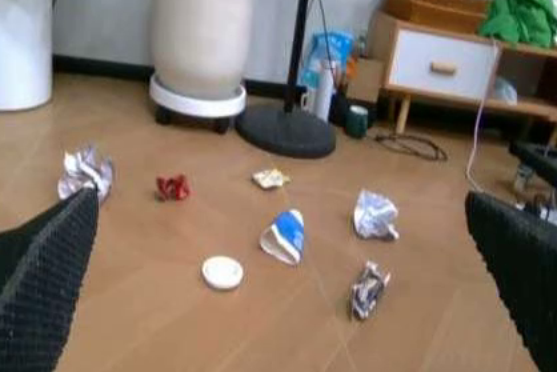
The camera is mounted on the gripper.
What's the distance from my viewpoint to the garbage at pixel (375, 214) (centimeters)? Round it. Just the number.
122
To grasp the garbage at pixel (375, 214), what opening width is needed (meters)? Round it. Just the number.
0.12
